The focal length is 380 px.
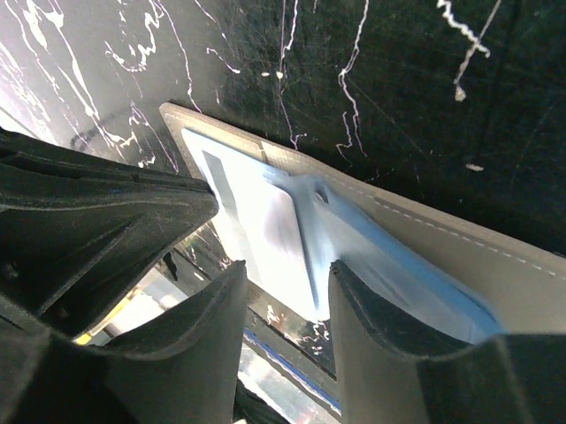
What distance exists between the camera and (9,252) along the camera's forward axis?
0.12 meters

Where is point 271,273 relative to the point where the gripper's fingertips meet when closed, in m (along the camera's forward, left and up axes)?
(0.043, 0.007, -0.010)

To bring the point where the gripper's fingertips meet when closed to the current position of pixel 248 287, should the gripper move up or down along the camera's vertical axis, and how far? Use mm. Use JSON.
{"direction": "down", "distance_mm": 33}

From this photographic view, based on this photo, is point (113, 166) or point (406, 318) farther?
point (113, 166)

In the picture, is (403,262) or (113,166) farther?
(113,166)

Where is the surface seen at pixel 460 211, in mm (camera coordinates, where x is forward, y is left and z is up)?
(94, -44, 0)

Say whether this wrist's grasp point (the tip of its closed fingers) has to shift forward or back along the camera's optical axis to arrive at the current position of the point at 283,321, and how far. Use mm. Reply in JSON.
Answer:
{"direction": "forward", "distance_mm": 128}

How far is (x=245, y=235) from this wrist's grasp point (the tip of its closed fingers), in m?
0.04

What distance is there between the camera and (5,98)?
370mm

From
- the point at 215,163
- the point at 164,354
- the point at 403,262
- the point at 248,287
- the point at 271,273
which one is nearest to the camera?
the point at 164,354

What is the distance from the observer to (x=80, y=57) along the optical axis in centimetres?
18.2

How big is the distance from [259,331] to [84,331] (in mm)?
232

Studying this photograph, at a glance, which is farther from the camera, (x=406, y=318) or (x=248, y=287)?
(x=248, y=287)

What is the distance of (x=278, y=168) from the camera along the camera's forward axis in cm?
12.9

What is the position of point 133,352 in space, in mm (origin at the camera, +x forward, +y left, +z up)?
(61, 24, -23)

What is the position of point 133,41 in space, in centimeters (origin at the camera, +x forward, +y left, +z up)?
(14.0, 5.4, 6.2)

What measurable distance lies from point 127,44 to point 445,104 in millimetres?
121

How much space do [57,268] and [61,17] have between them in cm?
10.9

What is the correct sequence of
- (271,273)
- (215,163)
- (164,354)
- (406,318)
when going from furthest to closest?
(271,273) > (215,163) > (406,318) > (164,354)

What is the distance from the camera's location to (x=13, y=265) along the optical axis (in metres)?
0.12

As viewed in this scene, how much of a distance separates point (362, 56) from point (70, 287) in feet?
0.43

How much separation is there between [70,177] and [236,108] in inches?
2.46

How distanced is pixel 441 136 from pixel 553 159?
0.02 metres

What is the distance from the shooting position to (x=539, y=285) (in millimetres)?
86

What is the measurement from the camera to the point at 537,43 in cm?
6.0

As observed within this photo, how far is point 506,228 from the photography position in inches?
3.48

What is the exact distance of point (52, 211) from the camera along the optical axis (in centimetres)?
12.4
